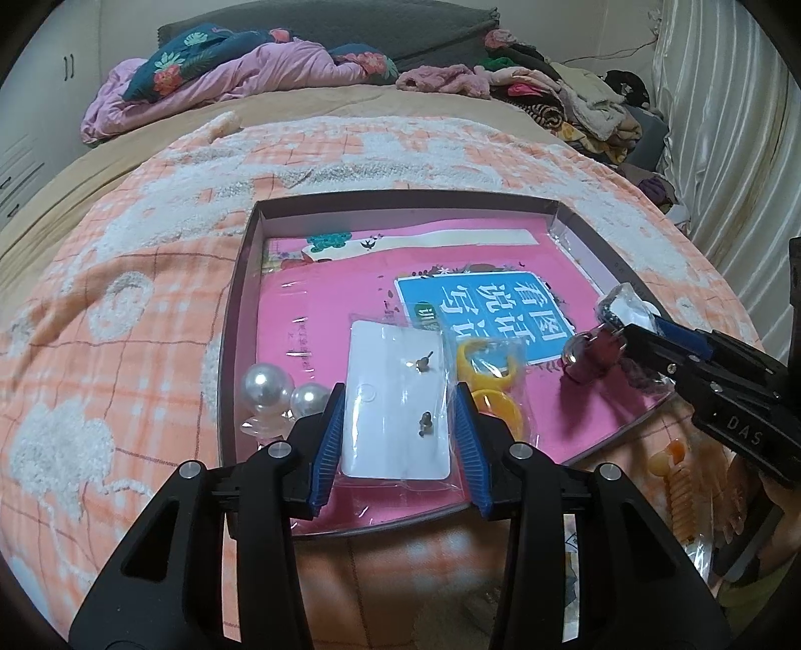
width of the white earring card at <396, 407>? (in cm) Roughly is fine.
4 cm
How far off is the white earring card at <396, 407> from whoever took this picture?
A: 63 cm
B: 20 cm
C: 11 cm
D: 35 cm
C
